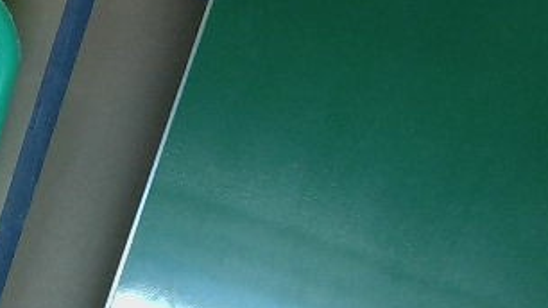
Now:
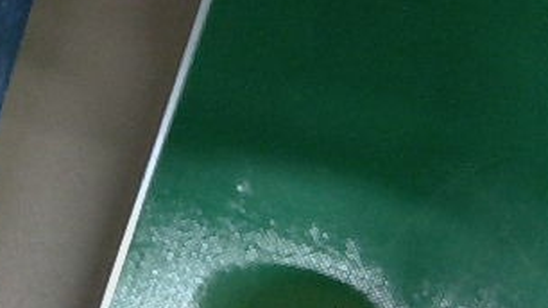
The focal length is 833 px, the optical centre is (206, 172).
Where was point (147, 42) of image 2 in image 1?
[133, 153]
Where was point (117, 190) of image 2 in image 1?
[112, 254]
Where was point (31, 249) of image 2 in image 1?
[51, 294]
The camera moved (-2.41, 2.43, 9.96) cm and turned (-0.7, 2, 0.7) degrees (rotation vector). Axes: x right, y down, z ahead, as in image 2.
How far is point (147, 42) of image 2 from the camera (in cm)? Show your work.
In image 1: (133, 153)
Lens distortion: small
Without the rotation = (133, 153) rotated by (0.7, -2, -0.7) degrees = (103, 144)
Disparity in y = 144 - 42 = 102 px
Pixels from centre = 144 - 172 = -28 px
Depth = (focal length * move down - pixels from centre * move ahead) / disparity = (833 * 2.43 - (-28) * 9.96) / 102 = (2024.19 - (-278.88)) / 102 = 2303.07 / 102 = 22.6 cm
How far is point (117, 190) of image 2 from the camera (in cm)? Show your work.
In image 1: (112, 254)
Lens distortion: small
Without the rotation = (112, 254) rotated by (0.7, -2, -0.7) degrees = (84, 245)
Disparity in y = 245 - 190 = 55 px
Pixels from centre = 245 - 172 = 73 px
Depth = (focal length * move down - pixels from centre * move ahead) / disparity = (833 * 2.43 - 73 * 9.96) / 55 = (2024.19 - 727.08) / 55 = 1297.11 / 55 = 23.6 cm
